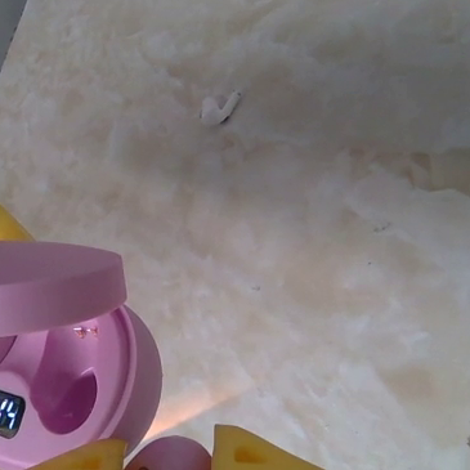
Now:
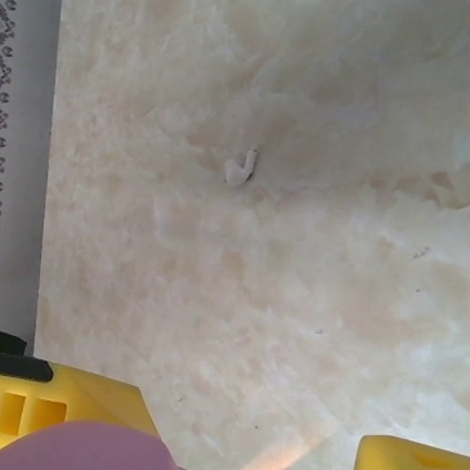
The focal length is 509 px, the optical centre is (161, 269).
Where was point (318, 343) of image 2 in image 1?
[252, 299]
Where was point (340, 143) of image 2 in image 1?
[330, 105]
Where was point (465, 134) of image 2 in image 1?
[456, 121]
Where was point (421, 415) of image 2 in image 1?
[339, 385]
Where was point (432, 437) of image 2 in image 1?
[344, 408]
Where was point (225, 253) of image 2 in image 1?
[177, 192]
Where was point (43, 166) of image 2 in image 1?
out of view
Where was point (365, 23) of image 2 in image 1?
out of view
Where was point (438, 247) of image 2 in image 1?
[400, 225]
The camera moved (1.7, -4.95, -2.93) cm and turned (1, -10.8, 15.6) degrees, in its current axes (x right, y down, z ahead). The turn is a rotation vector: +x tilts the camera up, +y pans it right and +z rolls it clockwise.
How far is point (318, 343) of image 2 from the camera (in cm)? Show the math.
Same point in image 1: (252, 299)
Lens distortion: small
Without the rotation = (252, 299) rotated by (-1, 10.8, -15.6) degrees = (361, 269)
Parallax in y = 269 - 343 = -74 px
Pixels from centre = 269 - 269 = 0 px
Depth = (focal length * move down - pixels from centre * move ahead) / parallax = (509 * (-4.95) - 0 * (-2.93)) / (-74) = (-2519.55 - 0) / (-74) = -2519.55 / (-74) = 34.0 cm
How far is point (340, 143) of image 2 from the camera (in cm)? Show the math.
Same point in image 1: (330, 105)
Lens distortion: small
Without the rotation = (330, 105) rotated by (-1, 10.8, -15.6) degrees = (387, 47)
Parallax in y = 47 - 143 = -96 px
Pixels from centre = 47 - 269 = -222 px
Depth = (focal length * move down - pixels from centre * move ahead) / parallax = (509 * (-4.95) - (-222) * (-2.93)) / (-96) = (-2519.55 - 650.46) / (-96) = -3170.01 / (-96) = 33.0 cm
